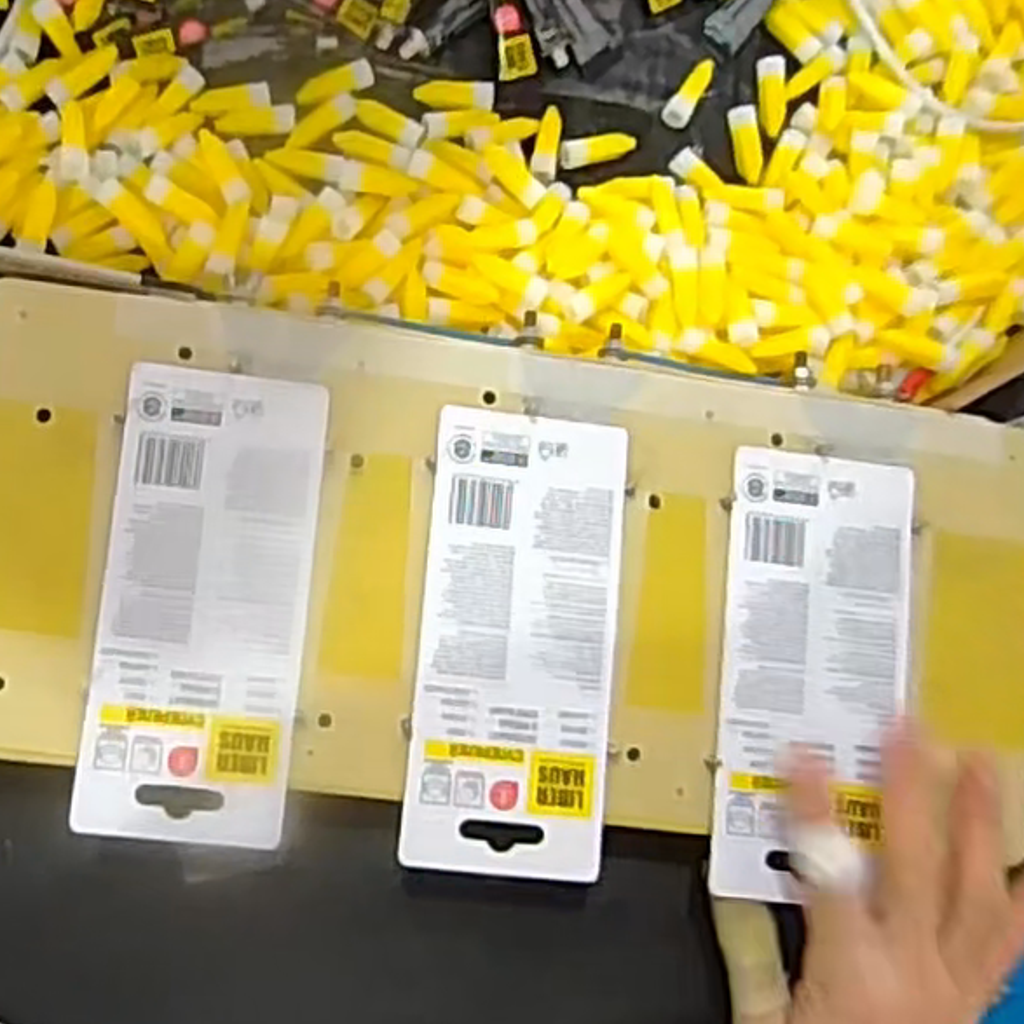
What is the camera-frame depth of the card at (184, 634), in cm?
37.9
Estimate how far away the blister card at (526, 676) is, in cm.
39.0
